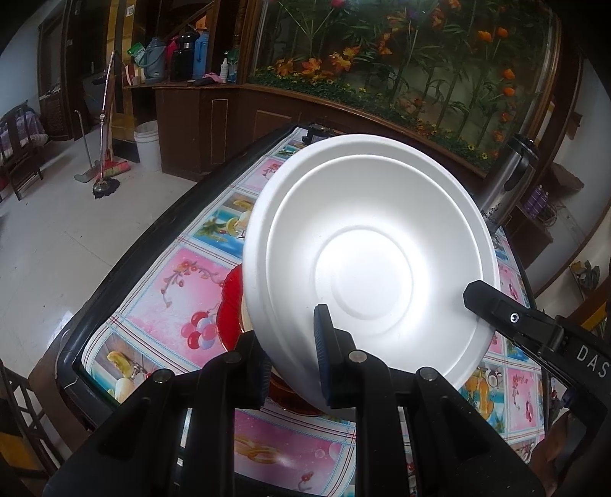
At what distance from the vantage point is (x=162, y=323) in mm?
224

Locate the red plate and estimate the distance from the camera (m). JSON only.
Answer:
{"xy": [229, 310], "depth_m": 0.213}

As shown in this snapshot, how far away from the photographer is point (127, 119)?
4.619 feet

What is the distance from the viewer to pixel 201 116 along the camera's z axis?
1223 mm

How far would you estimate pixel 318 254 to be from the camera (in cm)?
13.7

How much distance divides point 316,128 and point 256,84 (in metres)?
0.973

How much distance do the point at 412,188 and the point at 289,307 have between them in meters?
0.105

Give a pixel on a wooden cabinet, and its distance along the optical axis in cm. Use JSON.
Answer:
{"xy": [214, 122], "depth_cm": 130.0}

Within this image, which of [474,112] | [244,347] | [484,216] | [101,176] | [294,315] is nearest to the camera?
[244,347]

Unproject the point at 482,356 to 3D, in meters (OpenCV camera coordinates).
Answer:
(0.108, 0.060, 0.092)

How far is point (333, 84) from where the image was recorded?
1.089 m

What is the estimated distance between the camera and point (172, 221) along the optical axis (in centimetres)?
32.4

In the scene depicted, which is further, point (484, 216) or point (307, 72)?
point (307, 72)

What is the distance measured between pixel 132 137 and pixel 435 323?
7.528ft

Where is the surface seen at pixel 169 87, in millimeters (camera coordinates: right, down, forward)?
(-798, -1051, 1086)

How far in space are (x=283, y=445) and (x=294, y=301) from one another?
159mm

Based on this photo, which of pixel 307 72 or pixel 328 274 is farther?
pixel 307 72

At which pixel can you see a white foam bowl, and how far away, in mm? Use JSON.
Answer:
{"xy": [367, 260], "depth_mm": 146}

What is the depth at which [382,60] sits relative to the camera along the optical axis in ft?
2.962

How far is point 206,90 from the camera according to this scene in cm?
110.5
